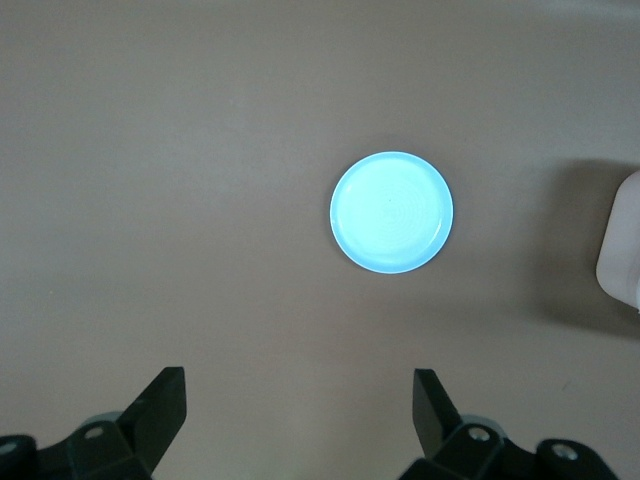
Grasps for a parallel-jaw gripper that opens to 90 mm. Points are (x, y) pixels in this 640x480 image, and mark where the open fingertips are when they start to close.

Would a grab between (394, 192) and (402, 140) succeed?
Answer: Yes

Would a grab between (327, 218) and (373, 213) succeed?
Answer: Yes

